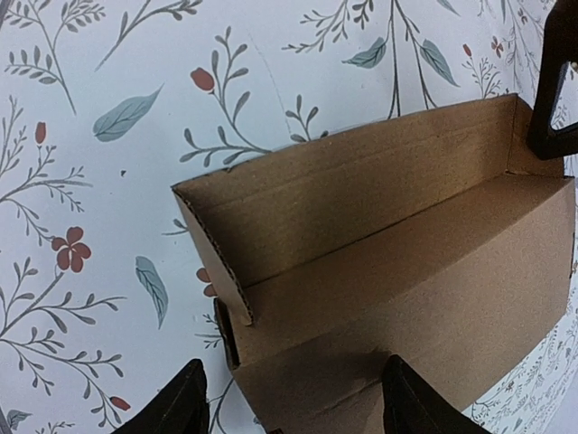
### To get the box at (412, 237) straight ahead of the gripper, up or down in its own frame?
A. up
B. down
A. up

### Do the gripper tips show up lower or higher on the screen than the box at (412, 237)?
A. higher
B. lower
B. lower

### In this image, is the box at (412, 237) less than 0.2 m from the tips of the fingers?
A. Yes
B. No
A. Yes

